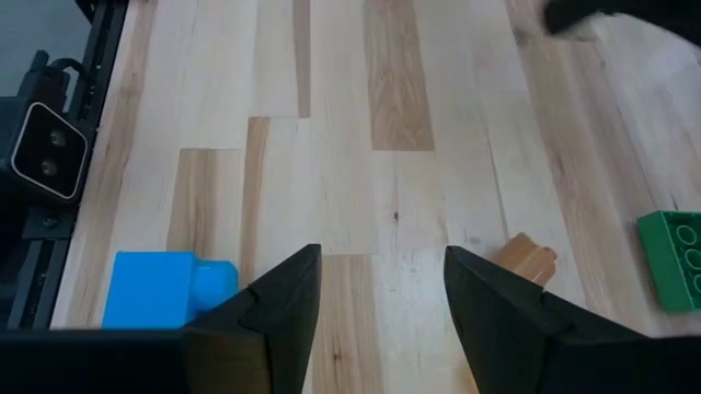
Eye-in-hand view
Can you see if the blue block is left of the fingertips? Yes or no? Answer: yes
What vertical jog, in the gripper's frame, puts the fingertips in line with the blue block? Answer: down by 1.9 inches
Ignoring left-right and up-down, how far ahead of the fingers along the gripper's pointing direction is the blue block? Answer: ~2.1 inches
